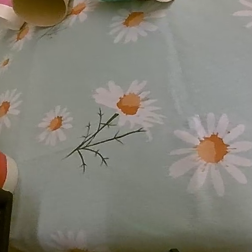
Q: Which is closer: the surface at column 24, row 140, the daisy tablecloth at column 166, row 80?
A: It's the daisy tablecloth at column 166, row 80.
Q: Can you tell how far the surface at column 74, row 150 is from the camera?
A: I'd estimate 21.6 cm.
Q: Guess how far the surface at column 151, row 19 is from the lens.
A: Depth: 24.1 cm.
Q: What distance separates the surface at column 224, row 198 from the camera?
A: It's about 14.6 cm away.
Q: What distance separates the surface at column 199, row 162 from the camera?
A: Roughly 16.4 cm from the viewpoint.
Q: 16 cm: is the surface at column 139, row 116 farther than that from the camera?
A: yes
